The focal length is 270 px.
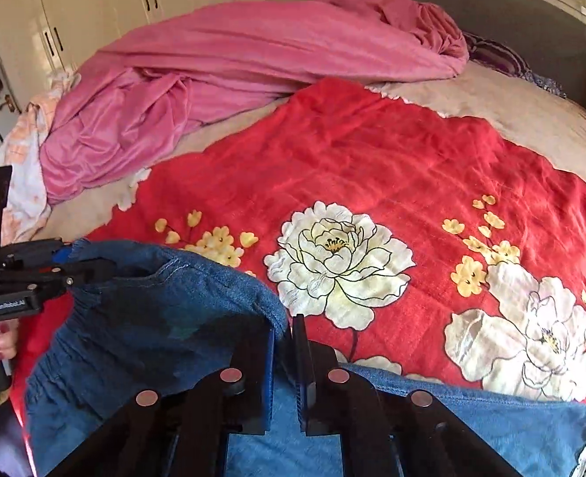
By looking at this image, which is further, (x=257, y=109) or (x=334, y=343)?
(x=257, y=109)

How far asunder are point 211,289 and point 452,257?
7.05 inches

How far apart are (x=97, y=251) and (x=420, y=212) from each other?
286 millimetres

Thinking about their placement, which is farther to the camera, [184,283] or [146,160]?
[146,160]

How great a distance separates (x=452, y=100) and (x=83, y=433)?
813 mm

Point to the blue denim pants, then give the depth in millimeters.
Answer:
(145, 332), 154 millimeters

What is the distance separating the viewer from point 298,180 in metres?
0.279

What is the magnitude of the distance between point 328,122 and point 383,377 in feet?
1.230

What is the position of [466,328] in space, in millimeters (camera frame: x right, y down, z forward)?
(119, 59, 150)

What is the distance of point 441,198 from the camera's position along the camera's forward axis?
24.8cm

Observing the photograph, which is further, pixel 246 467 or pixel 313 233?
pixel 313 233

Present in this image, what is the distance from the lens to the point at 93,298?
0.178 metres

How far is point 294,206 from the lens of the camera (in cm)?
24.1

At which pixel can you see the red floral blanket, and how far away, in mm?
(374, 164), 303 mm

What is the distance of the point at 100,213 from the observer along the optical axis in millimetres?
346

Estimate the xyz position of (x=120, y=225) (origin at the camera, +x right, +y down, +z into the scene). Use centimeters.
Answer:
(-21.7, -2.0, 29.2)

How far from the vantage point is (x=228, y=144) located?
0.370 metres

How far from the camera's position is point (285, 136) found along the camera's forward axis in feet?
1.232

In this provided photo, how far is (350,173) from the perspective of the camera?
299 mm
